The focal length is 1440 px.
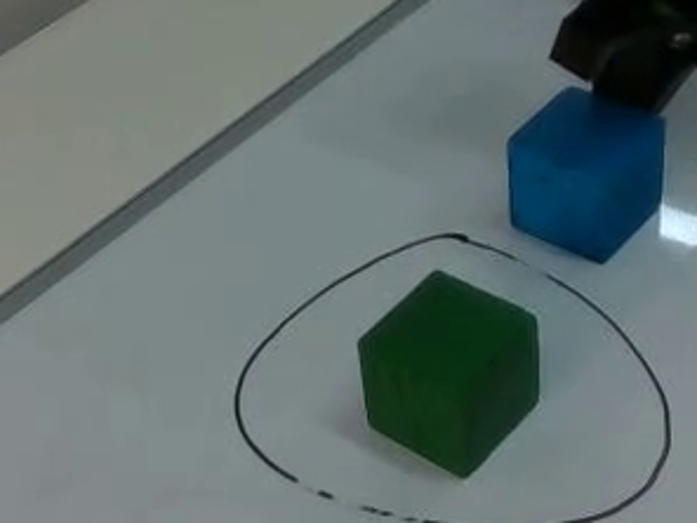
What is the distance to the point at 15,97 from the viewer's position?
803 millimetres

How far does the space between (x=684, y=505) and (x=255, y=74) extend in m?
0.366

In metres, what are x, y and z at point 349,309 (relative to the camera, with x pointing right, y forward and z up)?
(0.001, 0.627, -0.021)

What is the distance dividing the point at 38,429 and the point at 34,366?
0.128ft

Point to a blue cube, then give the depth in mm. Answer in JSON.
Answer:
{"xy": [585, 170], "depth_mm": 604}

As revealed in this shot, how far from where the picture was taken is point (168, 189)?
2.337 feet

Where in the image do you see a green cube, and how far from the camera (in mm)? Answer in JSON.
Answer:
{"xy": [453, 366], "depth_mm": 519}

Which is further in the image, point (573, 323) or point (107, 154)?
point (107, 154)

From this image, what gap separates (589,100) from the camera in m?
0.634

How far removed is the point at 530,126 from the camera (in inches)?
24.84

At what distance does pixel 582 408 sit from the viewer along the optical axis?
568 mm

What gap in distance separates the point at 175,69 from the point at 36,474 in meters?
0.300

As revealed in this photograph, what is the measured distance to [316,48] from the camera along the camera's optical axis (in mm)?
802

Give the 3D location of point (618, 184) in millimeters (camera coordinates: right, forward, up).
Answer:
(113, 611, 32)

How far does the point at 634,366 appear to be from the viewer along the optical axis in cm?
58.2

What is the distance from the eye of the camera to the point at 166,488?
56.2 cm

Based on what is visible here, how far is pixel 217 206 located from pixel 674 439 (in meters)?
0.255

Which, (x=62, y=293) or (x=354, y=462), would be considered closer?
(x=354, y=462)

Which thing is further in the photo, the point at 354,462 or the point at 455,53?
the point at 455,53
